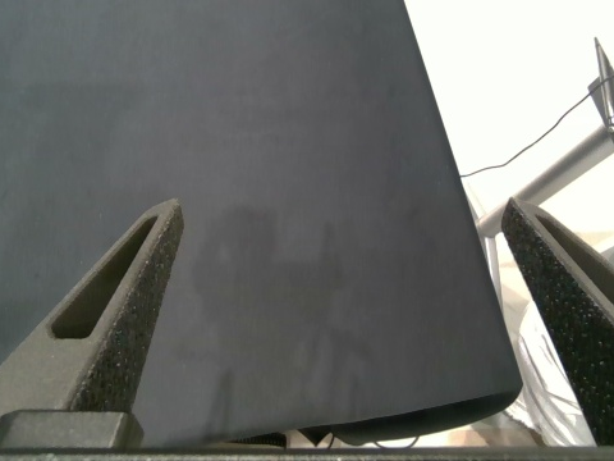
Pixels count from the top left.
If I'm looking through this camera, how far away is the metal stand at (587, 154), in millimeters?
629 mm
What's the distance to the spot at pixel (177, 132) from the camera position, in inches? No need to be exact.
16 in
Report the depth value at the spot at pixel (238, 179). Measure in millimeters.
396 mm
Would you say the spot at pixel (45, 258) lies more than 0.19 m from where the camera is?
yes
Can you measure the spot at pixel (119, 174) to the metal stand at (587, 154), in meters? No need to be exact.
0.65 m
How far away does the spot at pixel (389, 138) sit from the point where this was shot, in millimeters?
435 mm
